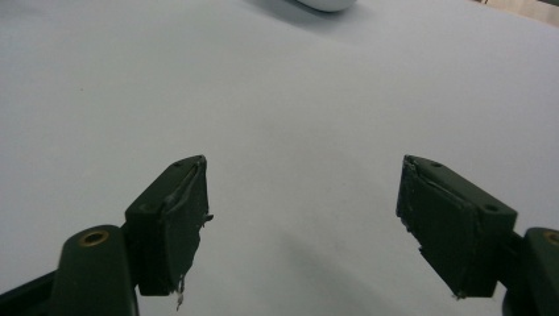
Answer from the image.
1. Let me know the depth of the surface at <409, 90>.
Approximately 23.1 cm
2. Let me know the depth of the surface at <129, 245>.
Approximately 6.7 cm
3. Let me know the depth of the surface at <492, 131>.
Approximately 20.7 cm
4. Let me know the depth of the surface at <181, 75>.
Approximately 22.9 cm
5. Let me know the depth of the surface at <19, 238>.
Approximately 14.5 cm
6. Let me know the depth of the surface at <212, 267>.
Approximately 14.1 cm
